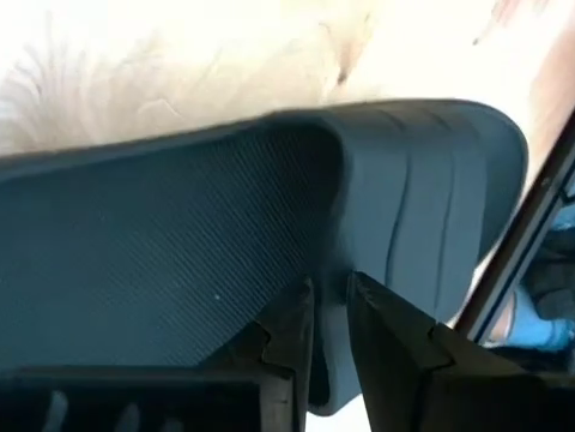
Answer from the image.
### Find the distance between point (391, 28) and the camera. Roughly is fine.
16 centimetres

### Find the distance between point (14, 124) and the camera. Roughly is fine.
11 centimetres

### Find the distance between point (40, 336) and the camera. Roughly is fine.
12 centimetres

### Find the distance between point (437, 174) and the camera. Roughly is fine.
14 centimetres

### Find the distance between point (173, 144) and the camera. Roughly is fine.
13 centimetres

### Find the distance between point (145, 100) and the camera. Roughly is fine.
13 centimetres

